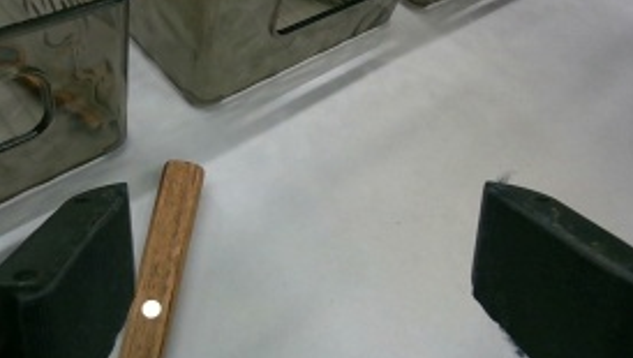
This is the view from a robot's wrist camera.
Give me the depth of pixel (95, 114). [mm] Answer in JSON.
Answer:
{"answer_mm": 177}
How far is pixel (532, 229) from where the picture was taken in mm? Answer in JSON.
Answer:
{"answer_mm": 85}
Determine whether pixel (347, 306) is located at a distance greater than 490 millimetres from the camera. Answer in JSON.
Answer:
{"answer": false}
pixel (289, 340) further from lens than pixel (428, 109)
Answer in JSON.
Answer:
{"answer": false}
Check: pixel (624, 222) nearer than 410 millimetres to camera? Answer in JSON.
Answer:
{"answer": true}
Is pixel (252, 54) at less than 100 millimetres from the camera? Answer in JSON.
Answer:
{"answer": false}
